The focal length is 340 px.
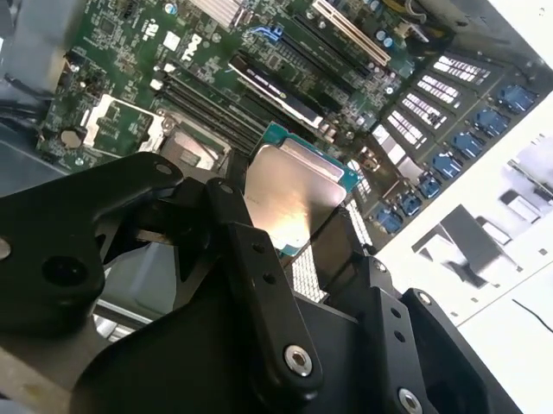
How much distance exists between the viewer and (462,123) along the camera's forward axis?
0.246 m

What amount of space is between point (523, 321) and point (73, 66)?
733mm

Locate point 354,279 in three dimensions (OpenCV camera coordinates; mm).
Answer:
(26, 24, 114)

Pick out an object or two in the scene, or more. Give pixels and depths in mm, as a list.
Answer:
- cpu [289, 196]: 144 mm

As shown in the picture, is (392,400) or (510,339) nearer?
(392,400)

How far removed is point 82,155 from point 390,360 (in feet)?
1.288

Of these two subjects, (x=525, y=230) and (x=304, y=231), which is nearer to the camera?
(x=304, y=231)

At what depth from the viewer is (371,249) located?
27.5 cm

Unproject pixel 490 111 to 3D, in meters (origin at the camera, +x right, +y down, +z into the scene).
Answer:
(0.148, -0.065, 0.233)

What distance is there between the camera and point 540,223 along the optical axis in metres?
0.460

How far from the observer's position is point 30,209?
69mm

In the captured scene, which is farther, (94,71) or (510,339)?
(510,339)

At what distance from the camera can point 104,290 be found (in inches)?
11.65

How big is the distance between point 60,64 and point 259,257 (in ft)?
1.192

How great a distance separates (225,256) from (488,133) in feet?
0.731

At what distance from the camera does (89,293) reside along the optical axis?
60 millimetres

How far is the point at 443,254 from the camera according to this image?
475 millimetres

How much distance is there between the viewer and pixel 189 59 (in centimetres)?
32.3
